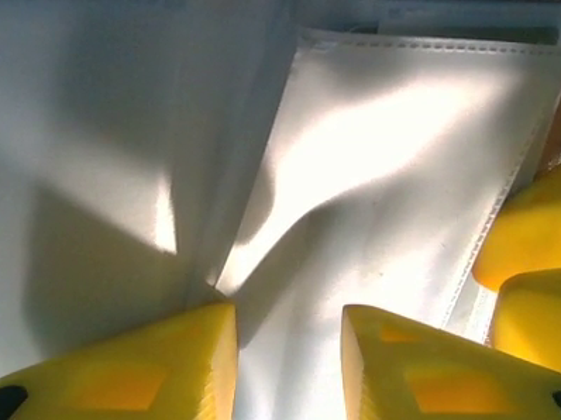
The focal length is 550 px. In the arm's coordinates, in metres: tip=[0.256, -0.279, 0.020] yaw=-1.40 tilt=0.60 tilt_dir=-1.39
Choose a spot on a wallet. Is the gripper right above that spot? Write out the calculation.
Wallet: at (41, 147)
Going straight down, the gripper lands at: (264, 306)
Error right in the picture ≈ -0.030 m
Error up in the picture ≈ 0.041 m
Picture right, in the arm's axes = (cos(yaw), sin(yaw)) = (cos(-1.40), sin(-1.40)) = (0.170, -0.985)
Picture up, in the arm's axes = (-sin(yaw), cos(yaw)) = (0.985, 0.170)
Move = error right · picture right + error up · picture up = -0.030 · (0.170, -0.985) + 0.041 · (0.985, 0.170) = (0.035, 0.037) m
Goal = tip + move = (0.256, -0.279) + (0.035, 0.037) = (0.291, -0.242) m
Distance to move = √(0.035² + 0.037²) = 0.051 m
Lined up (within 0.02 m)? 0.051 ≥ 0.02, so no
